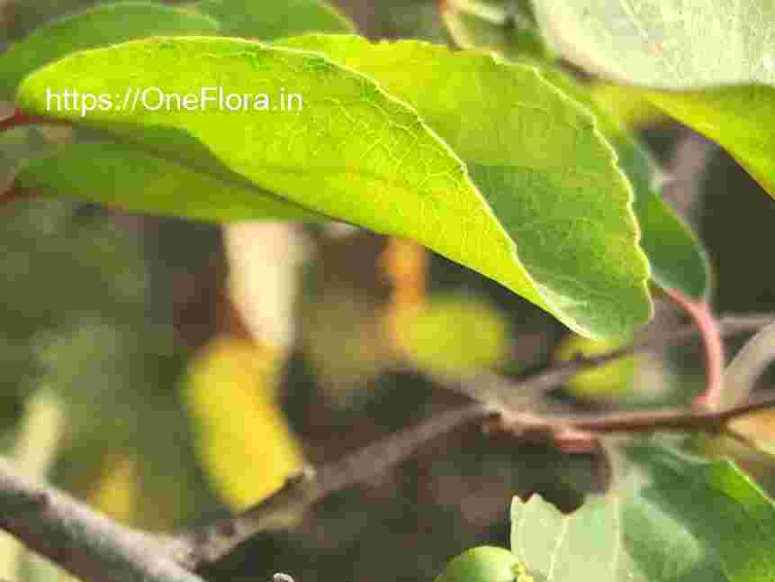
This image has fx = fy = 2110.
Can you tell how far point (731, 512) is from the camera?

0.215 m.

how much further back is point (555, 432) compared to the large green leaf at (297, 145)

0.064 m.

Is the separation between point (373, 124) and the camera under 0.3 m?

Yep.

How far away from the viewer does point (281, 96) sit?

0.169 m.

